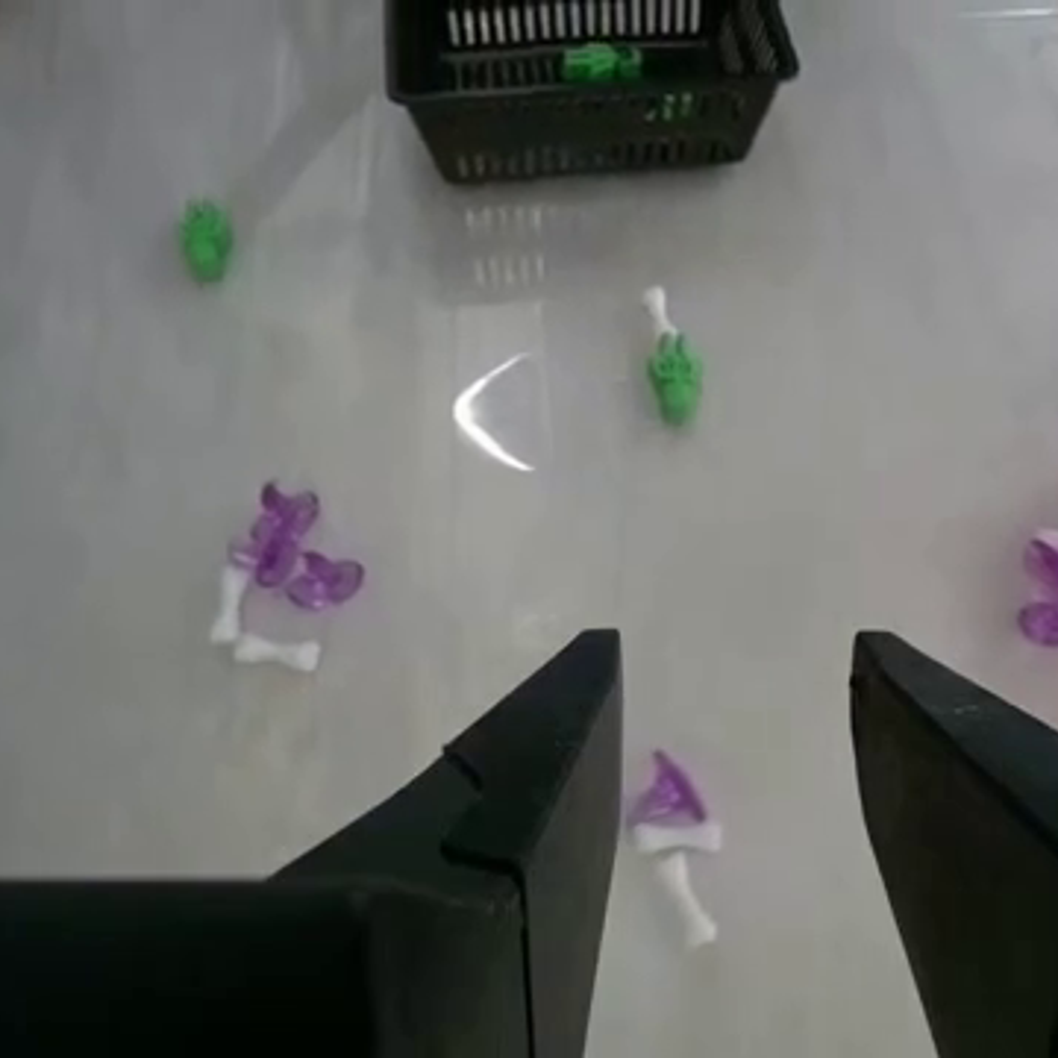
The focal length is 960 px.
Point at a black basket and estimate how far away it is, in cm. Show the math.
Pixel: (518, 121)
Opposite edges: (389, 91), (774, 91)
Apparent size = 774 - 389 = 385 px
Real size ≈ 14.6 cm
Depth = focal length * real size / apparent size = 960 * 14.6 / 385 = 36.4 cm
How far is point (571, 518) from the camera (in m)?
0.324
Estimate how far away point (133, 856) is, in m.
0.264
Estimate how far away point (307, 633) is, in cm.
29.9
